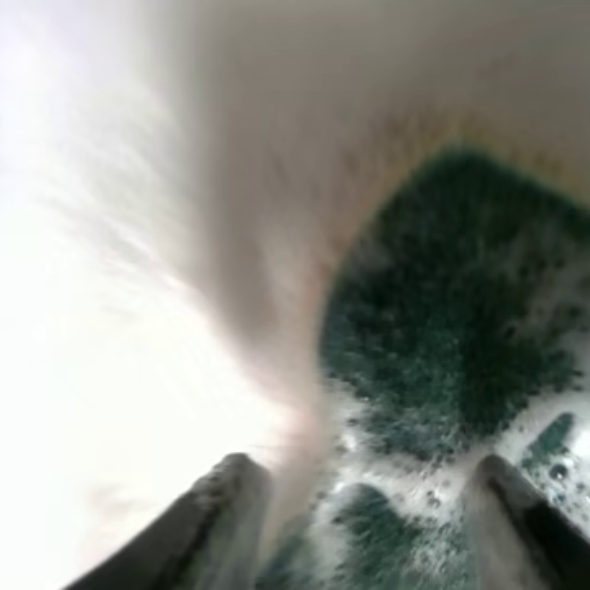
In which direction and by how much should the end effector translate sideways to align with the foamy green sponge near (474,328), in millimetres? right 20 millimetres
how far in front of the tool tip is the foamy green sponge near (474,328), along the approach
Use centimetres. 1.1 centimetres
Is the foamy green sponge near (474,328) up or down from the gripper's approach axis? up
